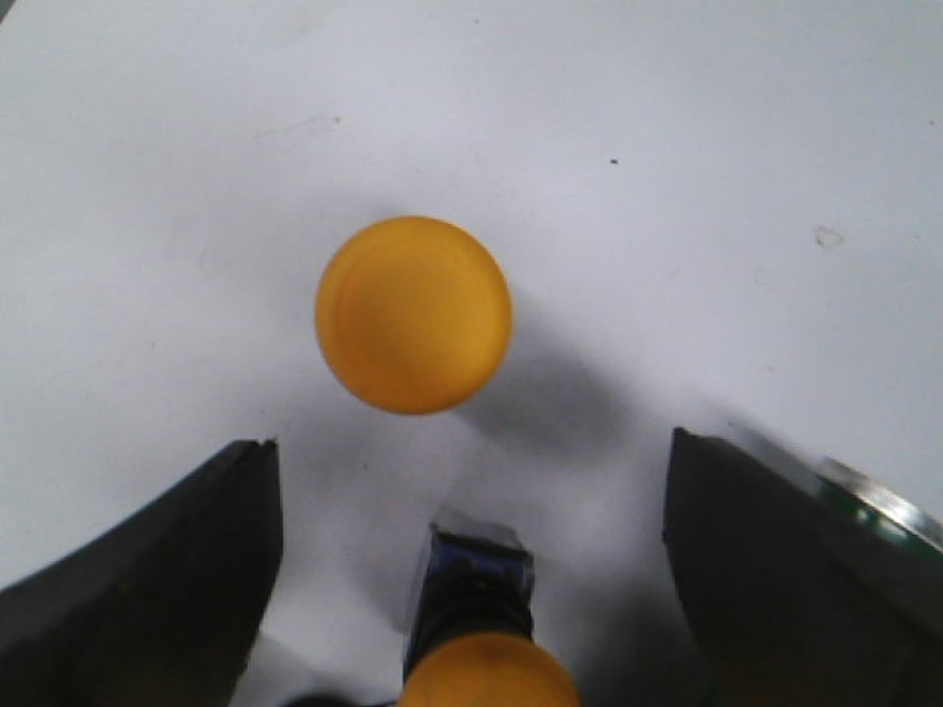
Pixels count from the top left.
Tell me the distance from the camera to the yellow button at (x=414, y=317). Give it in inches. Roughly is fine.
=> Estimated at 5 in.
Quick one: is the yellow button at (x=414, y=317) under 4 in wide? Reply YES or NO.
=> YES.
